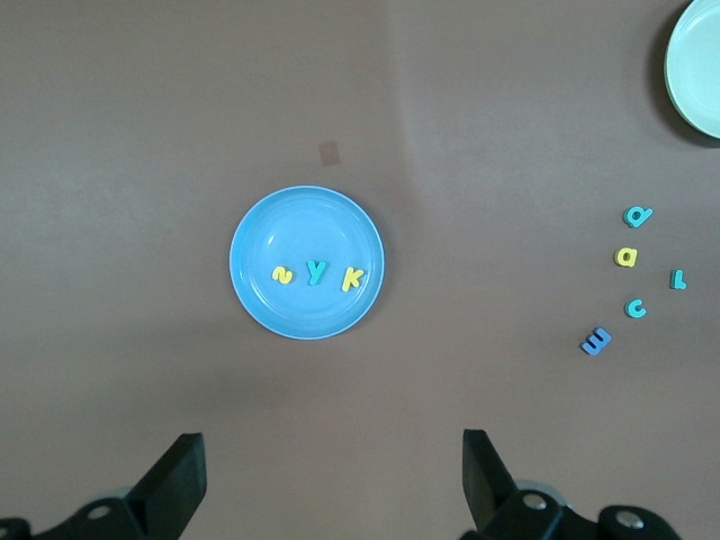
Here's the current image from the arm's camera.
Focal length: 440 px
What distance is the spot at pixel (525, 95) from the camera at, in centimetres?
56.2
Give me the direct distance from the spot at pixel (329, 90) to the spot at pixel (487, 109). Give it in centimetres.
20.7
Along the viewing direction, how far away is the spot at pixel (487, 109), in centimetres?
56.4
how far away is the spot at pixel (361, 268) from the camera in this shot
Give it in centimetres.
57.9
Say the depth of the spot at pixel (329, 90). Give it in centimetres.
56.0
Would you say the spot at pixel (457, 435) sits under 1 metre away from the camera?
yes
